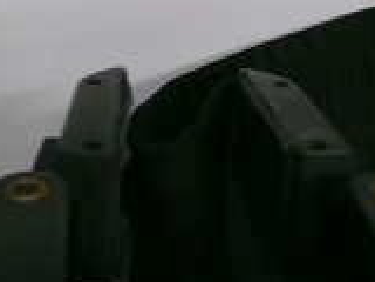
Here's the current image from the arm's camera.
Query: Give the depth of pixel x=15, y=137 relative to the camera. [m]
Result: 0.128 m.
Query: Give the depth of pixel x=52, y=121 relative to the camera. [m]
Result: 0.133 m.
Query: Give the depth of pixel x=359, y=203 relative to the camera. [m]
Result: 0.071 m.
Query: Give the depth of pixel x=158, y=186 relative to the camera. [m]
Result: 0.096 m.
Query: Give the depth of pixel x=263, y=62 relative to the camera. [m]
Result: 0.163 m.
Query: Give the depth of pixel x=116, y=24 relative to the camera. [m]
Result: 0.150 m.
